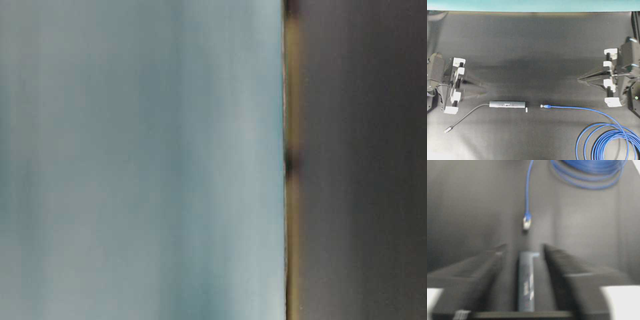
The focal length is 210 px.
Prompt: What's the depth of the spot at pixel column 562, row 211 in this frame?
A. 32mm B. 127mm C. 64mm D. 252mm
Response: D

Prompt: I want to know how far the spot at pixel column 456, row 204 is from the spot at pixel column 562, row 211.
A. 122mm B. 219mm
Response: A

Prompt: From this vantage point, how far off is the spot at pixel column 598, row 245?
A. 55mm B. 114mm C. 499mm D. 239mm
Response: D

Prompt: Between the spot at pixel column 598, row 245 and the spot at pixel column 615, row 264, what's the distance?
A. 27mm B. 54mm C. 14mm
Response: A

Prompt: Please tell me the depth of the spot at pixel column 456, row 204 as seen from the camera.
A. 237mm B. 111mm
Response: A

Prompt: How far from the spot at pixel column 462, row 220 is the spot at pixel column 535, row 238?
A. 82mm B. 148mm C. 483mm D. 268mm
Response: A

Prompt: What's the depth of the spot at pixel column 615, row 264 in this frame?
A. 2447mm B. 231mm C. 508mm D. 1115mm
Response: B

